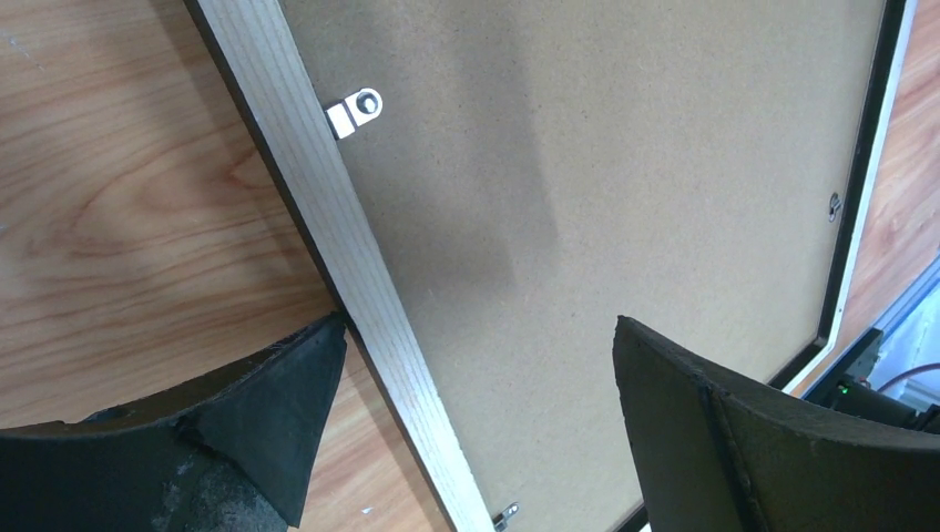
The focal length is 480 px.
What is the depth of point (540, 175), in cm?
16.6
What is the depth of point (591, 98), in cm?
16.6
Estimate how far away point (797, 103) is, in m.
0.243
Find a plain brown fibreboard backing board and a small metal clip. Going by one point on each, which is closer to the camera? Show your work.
Plain brown fibreboard backing board: at (599, 161), depth ~ 17.9 cm
Small metal clip: at (357, 110), depth ~ 12.5 cm
Depths: 12.5 < 17.9
Answer: small metal clip
